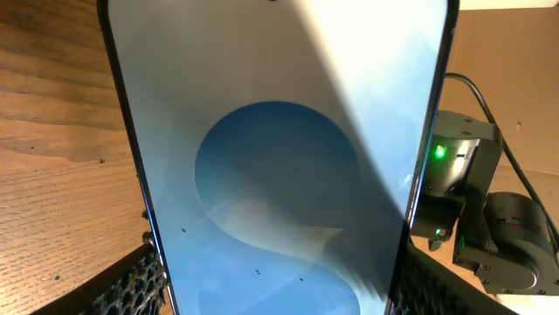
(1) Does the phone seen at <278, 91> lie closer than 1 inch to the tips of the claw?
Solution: no
